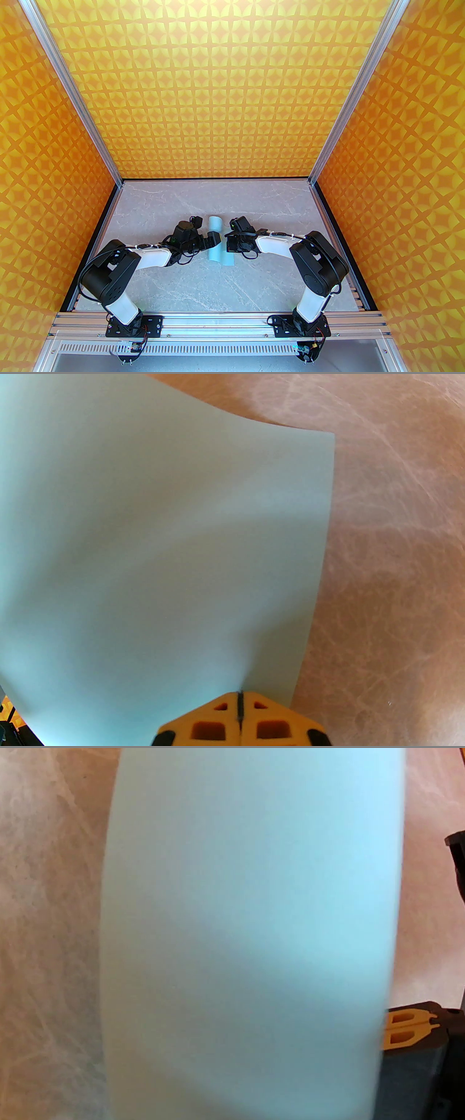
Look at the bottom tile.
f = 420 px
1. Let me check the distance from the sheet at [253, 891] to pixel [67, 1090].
~87 mm
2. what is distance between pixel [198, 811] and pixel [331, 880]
~28 mm
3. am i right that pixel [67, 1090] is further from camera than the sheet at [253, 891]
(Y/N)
Y
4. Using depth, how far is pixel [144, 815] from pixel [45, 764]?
~69 mm
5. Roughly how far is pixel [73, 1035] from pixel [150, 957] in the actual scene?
~56 mm
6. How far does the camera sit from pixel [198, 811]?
~75 mm
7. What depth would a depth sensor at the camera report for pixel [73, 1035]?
~118 mm
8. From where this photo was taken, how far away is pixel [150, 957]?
~81 mm
